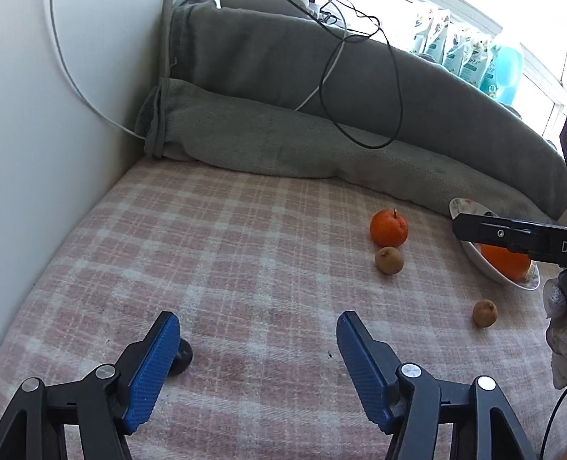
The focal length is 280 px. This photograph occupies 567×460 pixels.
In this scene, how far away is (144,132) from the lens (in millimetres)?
287

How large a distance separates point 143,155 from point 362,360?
359 millimetres

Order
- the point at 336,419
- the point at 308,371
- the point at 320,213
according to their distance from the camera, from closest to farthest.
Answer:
the point at 336,419 → the point at 308,371 → the point at 320,213

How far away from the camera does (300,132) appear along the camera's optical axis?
0.33 m

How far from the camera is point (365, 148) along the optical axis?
0.33 metres

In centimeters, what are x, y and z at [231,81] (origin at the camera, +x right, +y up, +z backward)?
(-6.5, 19.8, -32.9)

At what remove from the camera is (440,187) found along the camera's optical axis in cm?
35.0

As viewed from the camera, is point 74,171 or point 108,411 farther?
point 74,171

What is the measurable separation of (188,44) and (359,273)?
340mm

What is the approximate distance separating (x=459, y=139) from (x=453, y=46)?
1.645ft

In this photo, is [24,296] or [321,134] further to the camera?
[321,134]

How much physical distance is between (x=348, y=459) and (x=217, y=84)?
1.345 feet

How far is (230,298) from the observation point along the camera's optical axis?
190 mm

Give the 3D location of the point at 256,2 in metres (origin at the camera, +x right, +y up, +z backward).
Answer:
(-0.027, 0.307, -0.281)

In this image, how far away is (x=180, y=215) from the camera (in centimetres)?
24.9

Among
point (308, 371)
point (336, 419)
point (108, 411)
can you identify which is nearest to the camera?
point (108, 411)

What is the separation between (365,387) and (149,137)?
31.7cm

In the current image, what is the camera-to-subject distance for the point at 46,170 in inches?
6.29

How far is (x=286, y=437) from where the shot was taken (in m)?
0.12

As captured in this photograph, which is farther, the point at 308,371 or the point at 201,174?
the point at 201,174

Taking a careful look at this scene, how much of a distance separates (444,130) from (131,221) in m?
0.42

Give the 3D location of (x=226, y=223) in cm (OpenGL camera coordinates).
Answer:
(-5.2, 0.6, -25.5)

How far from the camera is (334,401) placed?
14.7cm
